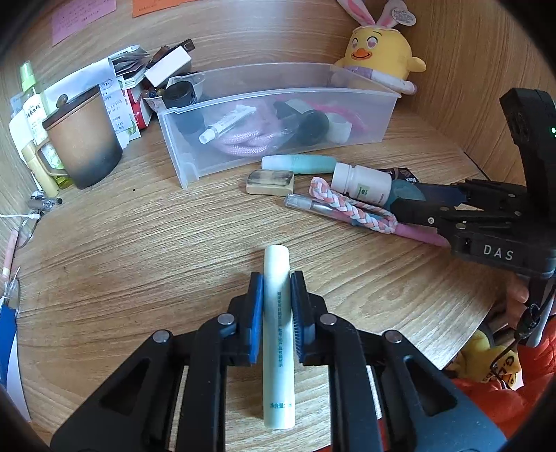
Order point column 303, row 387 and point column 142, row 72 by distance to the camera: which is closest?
point column 303, row 387
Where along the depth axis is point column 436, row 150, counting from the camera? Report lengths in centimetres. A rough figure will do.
about 25 cm
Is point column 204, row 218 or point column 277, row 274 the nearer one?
point column 277, row 274
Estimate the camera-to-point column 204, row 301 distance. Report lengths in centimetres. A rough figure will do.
about 12 cm
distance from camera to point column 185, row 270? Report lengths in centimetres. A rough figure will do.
about 13 cm
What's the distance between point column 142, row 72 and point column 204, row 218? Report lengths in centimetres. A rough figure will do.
about 28 cm
